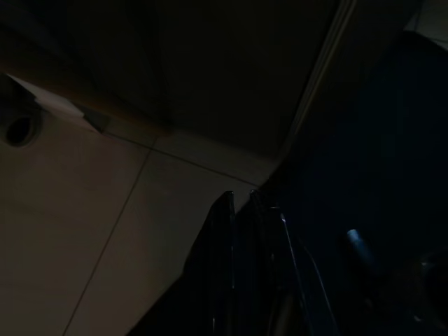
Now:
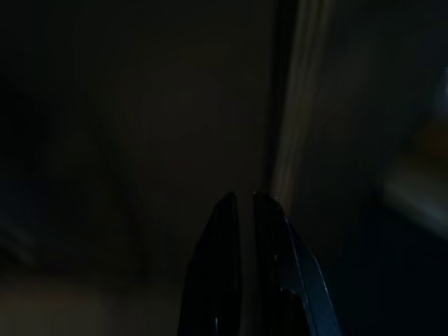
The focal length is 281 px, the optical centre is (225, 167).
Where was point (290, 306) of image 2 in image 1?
on the gripper
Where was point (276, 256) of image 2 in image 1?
on the gripper
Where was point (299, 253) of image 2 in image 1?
on the gripper
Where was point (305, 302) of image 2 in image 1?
on the gripper
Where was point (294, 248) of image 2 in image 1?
on the gripper
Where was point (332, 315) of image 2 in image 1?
on the gripper
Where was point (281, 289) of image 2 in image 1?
on the gripper
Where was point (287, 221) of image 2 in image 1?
on the gripper
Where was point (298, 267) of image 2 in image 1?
on the gripper
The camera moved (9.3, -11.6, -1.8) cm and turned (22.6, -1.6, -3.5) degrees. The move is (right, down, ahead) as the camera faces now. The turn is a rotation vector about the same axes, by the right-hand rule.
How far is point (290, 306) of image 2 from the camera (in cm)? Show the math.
Same point in image 1: it moves with the camera, so can't triangulate
Depth ≈ 6.5 cm
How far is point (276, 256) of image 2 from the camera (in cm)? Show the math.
Same point in image 1: it moves with the camera, so can't triangulate
Depth ≈ 7.1 cm
